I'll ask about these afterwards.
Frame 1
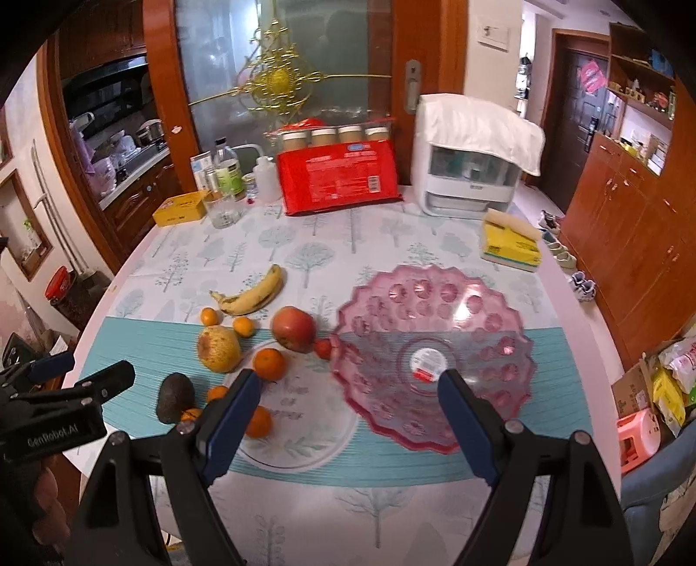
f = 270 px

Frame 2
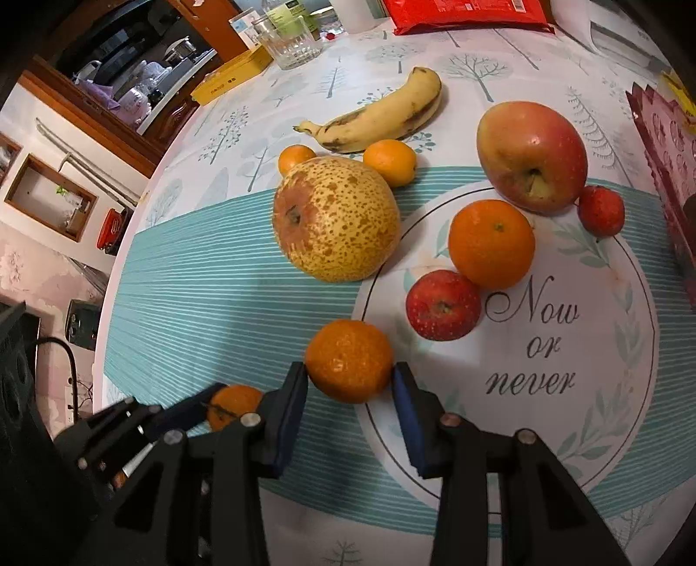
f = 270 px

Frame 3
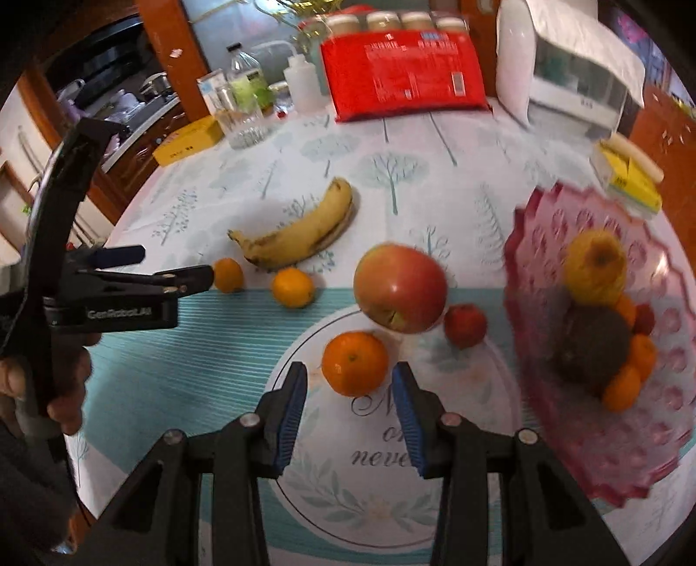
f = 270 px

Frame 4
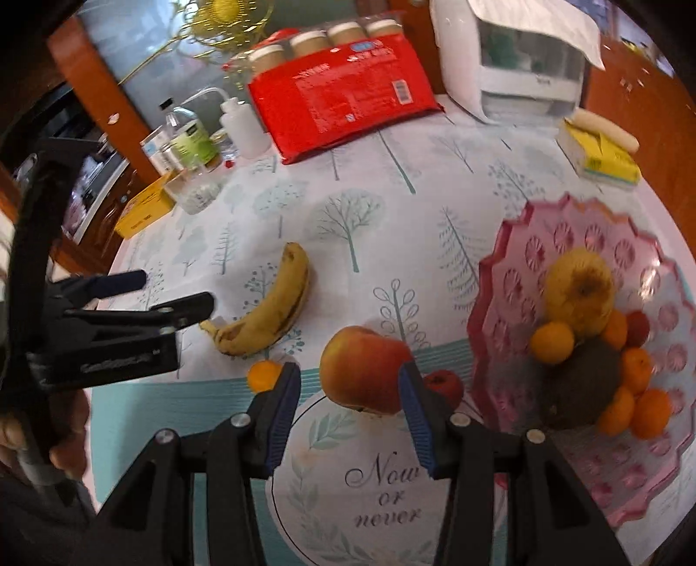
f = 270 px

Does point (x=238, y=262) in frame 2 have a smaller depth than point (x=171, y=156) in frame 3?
yes
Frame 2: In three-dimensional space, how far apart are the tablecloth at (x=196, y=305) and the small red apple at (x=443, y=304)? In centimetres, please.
20.0
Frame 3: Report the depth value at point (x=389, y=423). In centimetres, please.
17.6
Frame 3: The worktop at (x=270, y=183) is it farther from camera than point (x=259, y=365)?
yes
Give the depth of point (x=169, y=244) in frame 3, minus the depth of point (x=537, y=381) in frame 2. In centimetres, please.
20.3
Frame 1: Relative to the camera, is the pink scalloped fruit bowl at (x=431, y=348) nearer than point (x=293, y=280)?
yes
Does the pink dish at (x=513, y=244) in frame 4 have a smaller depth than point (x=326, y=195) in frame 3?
yes
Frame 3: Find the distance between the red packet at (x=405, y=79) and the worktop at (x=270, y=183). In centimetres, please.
28.0
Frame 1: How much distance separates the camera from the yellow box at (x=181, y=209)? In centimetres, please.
62.8
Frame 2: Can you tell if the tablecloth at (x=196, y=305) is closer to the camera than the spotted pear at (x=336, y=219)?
no
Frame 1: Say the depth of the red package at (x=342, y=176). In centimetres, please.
57.6
